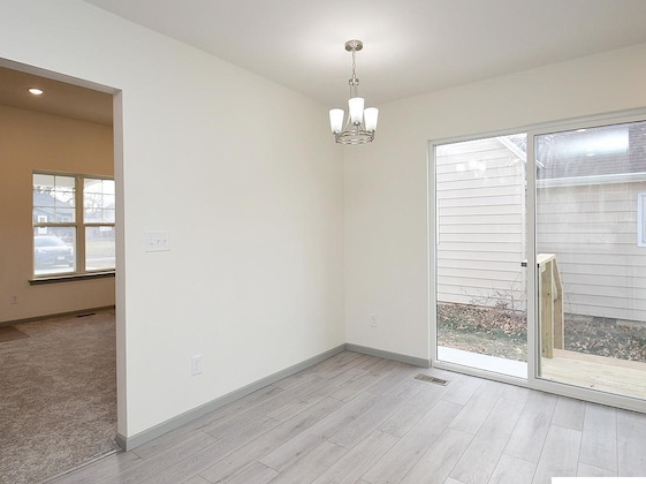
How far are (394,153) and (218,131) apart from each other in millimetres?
1879

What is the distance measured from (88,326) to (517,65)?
19.5 feet

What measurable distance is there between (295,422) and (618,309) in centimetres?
267

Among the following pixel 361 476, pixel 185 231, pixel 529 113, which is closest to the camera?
pixel 361 476

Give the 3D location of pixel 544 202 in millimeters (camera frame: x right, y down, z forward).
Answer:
(1912, -347, 3343)

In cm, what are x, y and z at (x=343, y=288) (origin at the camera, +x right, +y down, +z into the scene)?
(23, 53, 442)

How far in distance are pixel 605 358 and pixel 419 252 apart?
67.1 inches

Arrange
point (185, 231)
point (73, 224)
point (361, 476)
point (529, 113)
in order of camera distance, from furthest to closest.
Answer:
point (73, 224), point (529, 113), point (185, 231), point (361, 476)

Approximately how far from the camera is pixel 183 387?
9.04 feet

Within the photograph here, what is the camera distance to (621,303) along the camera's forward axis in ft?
10.0

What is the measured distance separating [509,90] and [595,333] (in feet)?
7.11

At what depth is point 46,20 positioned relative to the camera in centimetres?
205

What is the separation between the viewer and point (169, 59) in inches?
104

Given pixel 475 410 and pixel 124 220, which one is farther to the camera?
pixel 475 410

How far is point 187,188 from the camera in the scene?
2760mm

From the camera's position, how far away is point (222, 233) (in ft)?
9.98

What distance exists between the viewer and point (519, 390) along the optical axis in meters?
3.35

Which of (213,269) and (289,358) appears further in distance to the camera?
(289,358)

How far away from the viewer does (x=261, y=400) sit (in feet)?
10.3

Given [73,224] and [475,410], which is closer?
[475,410]

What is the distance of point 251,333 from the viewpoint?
3.31 metres

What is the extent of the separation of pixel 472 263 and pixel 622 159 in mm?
1454

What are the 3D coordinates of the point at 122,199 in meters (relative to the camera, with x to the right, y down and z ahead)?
(-1.27, -0.27, 2.38)
